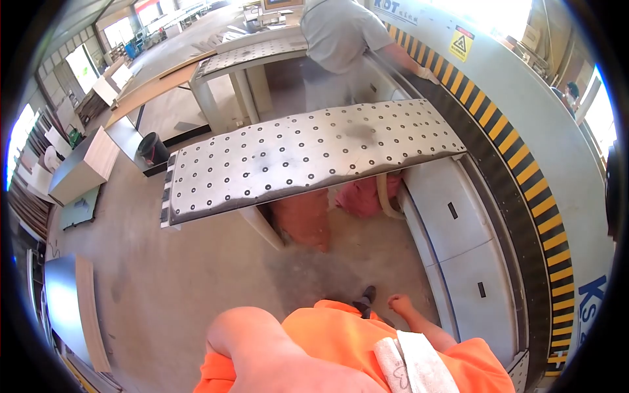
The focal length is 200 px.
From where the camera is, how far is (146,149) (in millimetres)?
1849

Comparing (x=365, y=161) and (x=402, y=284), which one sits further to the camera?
(x=402, y=284)

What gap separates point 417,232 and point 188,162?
152.0 cm

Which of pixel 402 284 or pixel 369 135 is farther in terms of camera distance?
pixel 402 284

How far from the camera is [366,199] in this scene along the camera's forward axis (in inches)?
54.91

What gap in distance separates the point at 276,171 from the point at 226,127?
6.338 feet

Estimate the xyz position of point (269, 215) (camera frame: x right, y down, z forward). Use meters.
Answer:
(-0.295, 0.164, 1.272)

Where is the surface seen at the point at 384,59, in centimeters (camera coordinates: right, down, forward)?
(51.6, -97.9, 120.2)

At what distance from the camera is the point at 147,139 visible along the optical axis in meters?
1.83

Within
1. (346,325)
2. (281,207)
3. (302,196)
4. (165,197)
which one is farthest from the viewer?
(281,207)

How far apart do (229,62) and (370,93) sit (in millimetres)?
1189

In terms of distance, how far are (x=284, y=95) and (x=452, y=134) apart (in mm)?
1543

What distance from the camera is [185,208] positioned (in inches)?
26.04

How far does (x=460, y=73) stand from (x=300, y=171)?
119.9cm

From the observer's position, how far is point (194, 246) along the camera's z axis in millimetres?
1454

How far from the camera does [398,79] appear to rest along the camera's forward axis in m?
1.16

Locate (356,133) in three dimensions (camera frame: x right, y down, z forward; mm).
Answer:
(169, -236, 807)

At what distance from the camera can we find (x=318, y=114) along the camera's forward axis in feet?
2.86

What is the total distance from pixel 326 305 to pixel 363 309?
0.443 ft

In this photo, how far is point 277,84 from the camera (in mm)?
1867

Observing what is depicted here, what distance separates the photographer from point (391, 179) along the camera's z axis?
1.23m

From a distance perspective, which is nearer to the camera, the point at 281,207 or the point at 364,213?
the point at 281,207

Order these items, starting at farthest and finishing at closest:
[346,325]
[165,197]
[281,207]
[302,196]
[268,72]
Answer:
[268,72] → [281,207] → [302,196] → [165,197] → [346,325]
